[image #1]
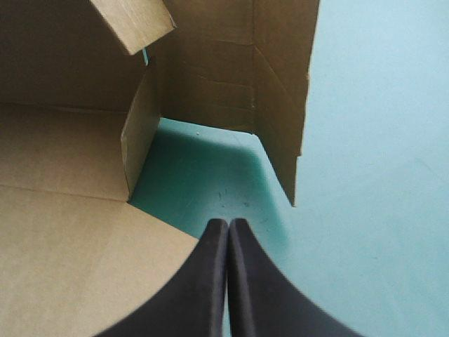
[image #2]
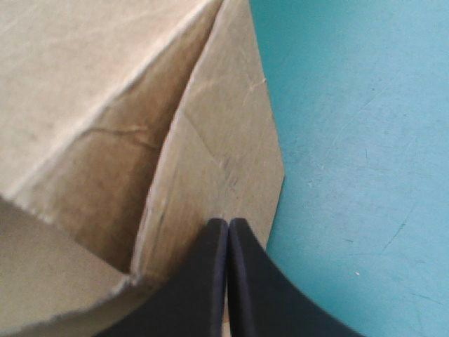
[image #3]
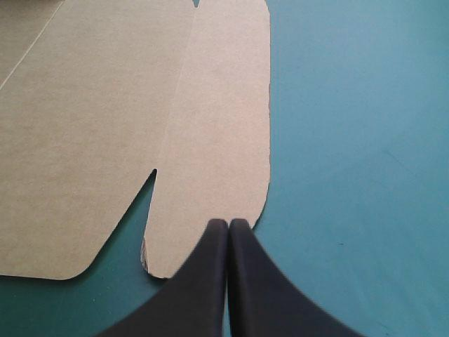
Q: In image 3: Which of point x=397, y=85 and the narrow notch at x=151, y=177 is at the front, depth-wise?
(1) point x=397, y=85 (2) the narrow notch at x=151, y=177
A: (2) the narrow notch at x=151, y=177
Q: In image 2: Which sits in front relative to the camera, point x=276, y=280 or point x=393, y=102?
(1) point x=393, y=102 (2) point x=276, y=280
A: (2) point x=276, y=280
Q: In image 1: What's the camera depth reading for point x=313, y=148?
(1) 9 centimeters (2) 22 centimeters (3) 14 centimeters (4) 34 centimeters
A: (4) 34 centimeters
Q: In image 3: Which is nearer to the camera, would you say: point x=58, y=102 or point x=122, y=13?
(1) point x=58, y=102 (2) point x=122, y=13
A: (1) point x=58, y=102
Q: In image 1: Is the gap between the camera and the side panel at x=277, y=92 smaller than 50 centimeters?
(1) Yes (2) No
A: (1) Yes
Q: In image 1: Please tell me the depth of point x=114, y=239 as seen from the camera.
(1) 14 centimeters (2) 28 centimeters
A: (2) 28 centimeters
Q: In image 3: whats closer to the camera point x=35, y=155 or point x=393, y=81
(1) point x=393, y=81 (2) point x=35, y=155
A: (2) point x=35, y=155
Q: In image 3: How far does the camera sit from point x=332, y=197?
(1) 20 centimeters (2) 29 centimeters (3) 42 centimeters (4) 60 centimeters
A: (2) 29 centimeters
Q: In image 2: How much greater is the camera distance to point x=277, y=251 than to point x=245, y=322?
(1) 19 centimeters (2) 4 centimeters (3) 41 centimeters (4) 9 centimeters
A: (1) 19 centimeters
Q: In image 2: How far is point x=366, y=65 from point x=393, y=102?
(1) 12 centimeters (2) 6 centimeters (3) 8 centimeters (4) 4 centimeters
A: (4) 4 centimeters
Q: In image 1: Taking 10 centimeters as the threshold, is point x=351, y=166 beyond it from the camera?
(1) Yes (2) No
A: (1) Yes
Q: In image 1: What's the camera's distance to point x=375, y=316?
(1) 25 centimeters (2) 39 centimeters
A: (1) 25 centimeters
